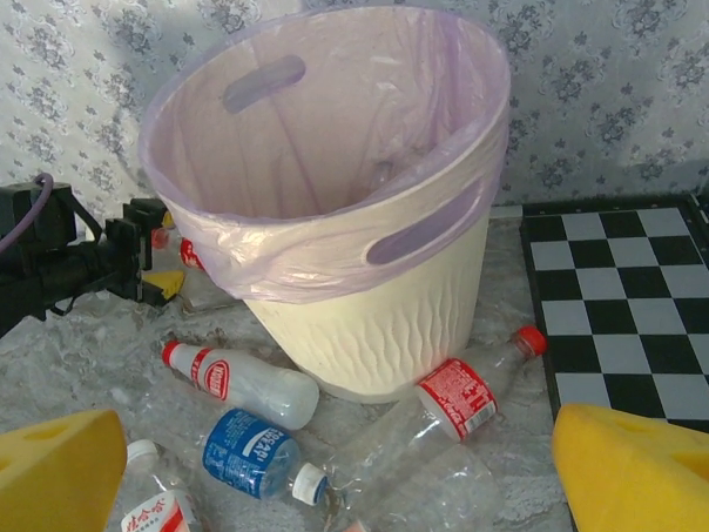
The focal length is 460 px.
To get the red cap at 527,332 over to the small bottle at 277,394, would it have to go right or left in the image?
left
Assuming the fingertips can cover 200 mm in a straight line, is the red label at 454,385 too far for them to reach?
yep
